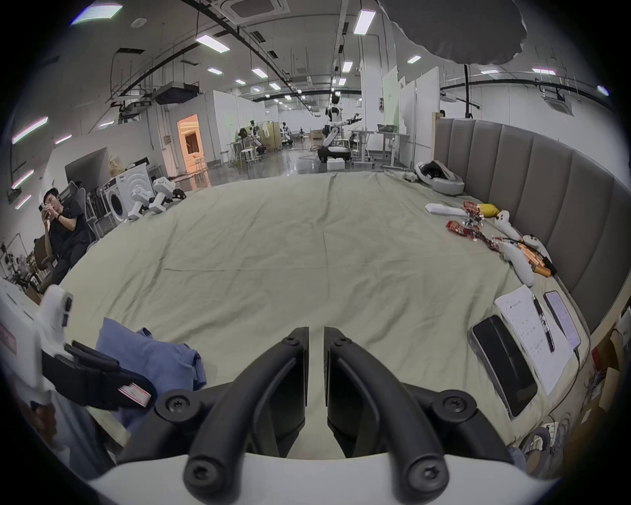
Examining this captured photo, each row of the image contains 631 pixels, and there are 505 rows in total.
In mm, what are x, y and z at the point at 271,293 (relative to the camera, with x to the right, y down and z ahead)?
(-70, 65, 293)

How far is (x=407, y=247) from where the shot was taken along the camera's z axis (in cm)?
36.9

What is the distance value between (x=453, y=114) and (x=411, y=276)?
8746 millimetres

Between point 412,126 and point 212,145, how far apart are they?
21.118 feet

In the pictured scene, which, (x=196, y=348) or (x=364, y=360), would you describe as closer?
(x=364, y=360)

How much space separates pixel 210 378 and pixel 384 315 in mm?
247

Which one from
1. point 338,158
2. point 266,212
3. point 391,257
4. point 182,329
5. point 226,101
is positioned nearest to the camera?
point 182,329

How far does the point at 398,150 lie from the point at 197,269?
450.6 centimetres

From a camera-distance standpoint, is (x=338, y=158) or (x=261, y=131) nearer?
(x=338, y=158)

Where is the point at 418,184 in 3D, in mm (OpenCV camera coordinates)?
(459, -305, 718)

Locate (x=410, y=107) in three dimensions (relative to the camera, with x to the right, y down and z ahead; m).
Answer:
(1.756, -2.671, 2.458)

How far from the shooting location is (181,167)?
555.1cm

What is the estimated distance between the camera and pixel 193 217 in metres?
0.591

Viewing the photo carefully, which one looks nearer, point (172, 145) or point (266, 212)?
point (266, 212)

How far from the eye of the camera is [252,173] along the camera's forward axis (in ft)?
12.752

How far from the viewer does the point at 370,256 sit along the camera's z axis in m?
0.354

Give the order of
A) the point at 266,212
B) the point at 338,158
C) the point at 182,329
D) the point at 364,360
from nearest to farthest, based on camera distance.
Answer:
the point at 364,360
the point at 182,329
the point at 266,212
the point at 338,158

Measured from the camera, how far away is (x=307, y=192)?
2.239ft

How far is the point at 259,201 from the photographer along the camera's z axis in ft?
2.104

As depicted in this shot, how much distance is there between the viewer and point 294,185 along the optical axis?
774 mm

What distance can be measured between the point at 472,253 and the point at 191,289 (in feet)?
1.972

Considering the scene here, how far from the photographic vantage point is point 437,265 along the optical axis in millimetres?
317

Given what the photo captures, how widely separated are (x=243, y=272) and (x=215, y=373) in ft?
0.630
